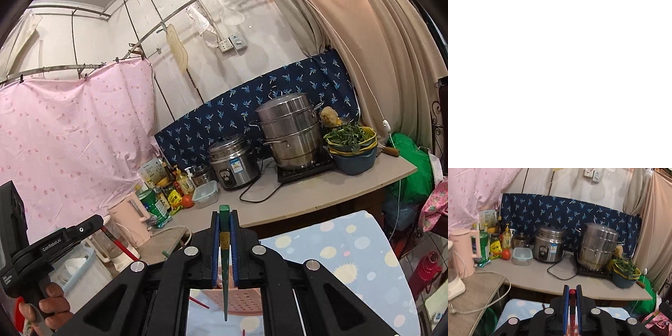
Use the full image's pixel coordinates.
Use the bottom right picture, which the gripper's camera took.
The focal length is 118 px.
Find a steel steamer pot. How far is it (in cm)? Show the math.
Pixel: (598, 248)
Edges: (590, 270), (603, 225)
Span in pixels = sqrt((603 - 590)^2 + (270 - 225)^2) = 47 px
Real span ≈ 33.7 cm
Depth = focal length * real span / span in pixels = 118 * 33.7 / 47 = 84.6 cm
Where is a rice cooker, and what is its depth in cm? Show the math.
Pixel: (549, 245)
Edges: (534, 242), (563, 246)
Span in pixels = sqrt((563 - 534)^2 + (246 - 242)^2) = 29 px
Real span ≈ 21.8 cm
Depth = focal length * real span / span in pixels = 118 * 21.8 / 29 = 88.7 cm
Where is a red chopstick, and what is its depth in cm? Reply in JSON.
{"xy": [572, 317], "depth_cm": 11.3}
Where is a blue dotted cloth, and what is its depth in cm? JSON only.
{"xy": [522, 307], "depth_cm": 50.7}
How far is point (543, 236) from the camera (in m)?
0.823
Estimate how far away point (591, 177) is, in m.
0.972
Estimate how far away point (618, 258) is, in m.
0.928
